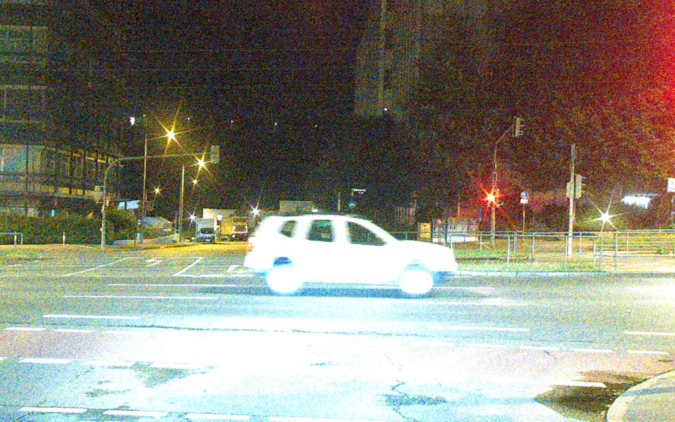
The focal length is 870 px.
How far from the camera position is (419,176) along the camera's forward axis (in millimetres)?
54217

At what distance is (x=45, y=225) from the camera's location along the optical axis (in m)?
54.7

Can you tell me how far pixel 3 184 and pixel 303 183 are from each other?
28.2m

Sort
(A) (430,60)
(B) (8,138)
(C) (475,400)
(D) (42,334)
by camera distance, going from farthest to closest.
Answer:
1. (A) (430,60)
2. (B) (8,138)
3. (D) (42,334)
4. (C) (475,400)

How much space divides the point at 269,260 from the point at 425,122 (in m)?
36.1

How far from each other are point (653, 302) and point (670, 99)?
119 feet

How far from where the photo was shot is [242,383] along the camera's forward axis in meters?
8.37

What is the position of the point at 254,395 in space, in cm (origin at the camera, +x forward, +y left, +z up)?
(779, 74, -157)

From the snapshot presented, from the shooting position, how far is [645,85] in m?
51.8

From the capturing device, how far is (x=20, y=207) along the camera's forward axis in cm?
6013

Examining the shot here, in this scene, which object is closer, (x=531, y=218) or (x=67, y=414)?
(x=67, y=414)

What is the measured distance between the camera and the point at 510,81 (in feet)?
186

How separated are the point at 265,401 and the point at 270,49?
21.1m

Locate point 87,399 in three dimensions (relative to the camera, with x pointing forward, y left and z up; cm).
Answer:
(745, 215, -154)

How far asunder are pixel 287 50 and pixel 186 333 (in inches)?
667

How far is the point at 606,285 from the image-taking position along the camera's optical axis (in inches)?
812

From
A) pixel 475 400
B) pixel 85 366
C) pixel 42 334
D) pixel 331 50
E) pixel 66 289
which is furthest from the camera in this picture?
pixel 331 50

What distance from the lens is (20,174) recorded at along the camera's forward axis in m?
58.1

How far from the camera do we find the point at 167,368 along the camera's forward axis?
9135mm

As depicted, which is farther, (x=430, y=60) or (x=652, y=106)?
(x=430, y=60)

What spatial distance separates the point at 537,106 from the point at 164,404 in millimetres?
49461

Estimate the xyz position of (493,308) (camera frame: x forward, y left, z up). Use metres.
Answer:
(16.21, -2.90, -1.72)

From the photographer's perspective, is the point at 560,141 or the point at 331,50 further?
the point at 560,141
